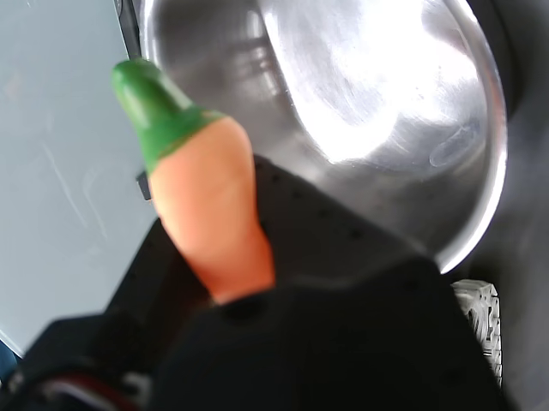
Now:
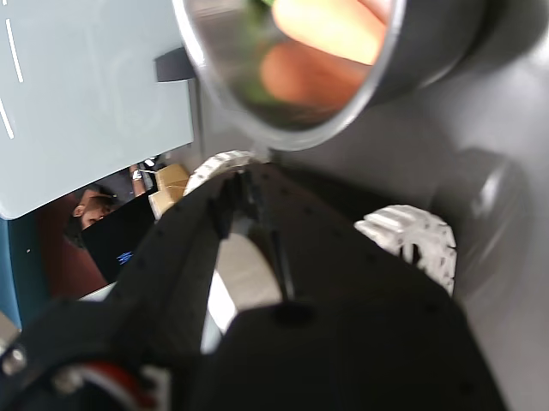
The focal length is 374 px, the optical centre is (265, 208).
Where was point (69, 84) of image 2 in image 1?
[61, 223]
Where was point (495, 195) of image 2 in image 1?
[527, 249]
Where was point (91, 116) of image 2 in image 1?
[92, 249]
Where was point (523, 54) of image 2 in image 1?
[543, 131]
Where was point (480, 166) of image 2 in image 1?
[511, 229]
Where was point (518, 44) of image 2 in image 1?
[538, 124]
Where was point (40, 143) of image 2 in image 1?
[49, 288]
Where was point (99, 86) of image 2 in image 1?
[91, 218]
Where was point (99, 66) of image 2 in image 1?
[86, 197]
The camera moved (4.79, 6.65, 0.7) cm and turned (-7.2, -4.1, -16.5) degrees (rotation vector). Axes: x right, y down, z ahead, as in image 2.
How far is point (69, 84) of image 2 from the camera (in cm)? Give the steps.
Same point in image 1: (61, 223)
Lens distortion: too large to triangulate
Estimated depth ≈ 42.5 cm
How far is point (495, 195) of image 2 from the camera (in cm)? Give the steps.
Same point in image 1: (527, 249)
Lens distortion: too large to triangulate
Estimated depth ≈ 19.2 cm
